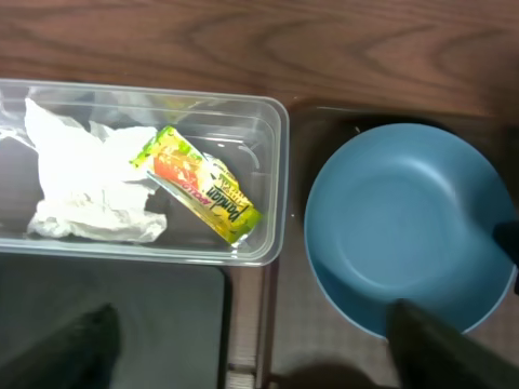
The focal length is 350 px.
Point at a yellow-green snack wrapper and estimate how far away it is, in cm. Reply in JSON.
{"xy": [186, 171], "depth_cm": 35.0}
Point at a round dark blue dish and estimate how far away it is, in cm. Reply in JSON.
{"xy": [410, 201], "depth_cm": 37.1}
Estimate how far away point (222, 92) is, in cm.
38.8
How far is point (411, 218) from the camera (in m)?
0.368
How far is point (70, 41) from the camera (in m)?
0.392
